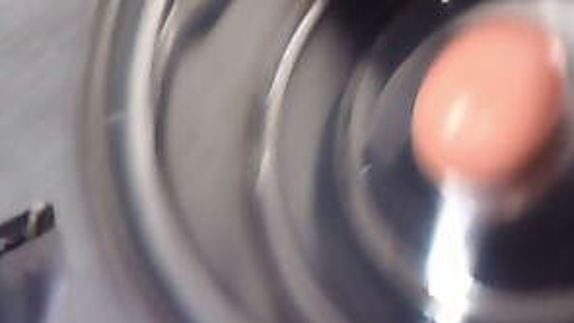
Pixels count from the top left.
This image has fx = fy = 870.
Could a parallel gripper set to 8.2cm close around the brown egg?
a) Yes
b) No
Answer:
a) Yes
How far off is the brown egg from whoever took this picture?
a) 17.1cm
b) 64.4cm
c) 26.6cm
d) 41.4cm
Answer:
c) 26.6cm
